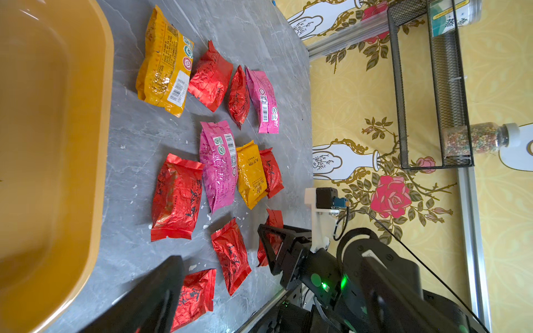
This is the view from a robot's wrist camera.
Prompt: The red tea bag at (226, 238), left or right of the fingertips, and how much?
A) left by 7 cm B) right by 7 cm
Response: A

Prompt: Tell me the gap between the fingertips and the pink bag at (217, 143).
A) 21 cm B) 11 cm
Response: A

Prompt: What is the projected distance from the fingertips to the red tea bag at (226, 238) along the approach direction?
A) 15 cm B) 9 cm
Response: A

